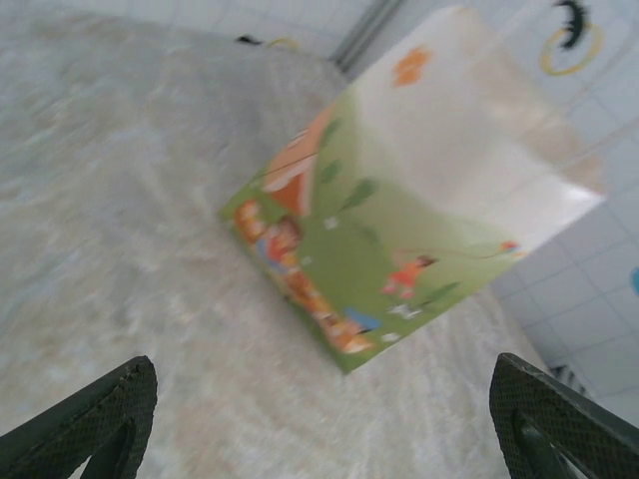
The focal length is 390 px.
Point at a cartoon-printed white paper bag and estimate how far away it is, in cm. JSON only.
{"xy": [440, 169], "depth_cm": 23.9}
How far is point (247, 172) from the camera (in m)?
0.46
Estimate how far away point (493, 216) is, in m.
0.23
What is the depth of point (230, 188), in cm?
42.6
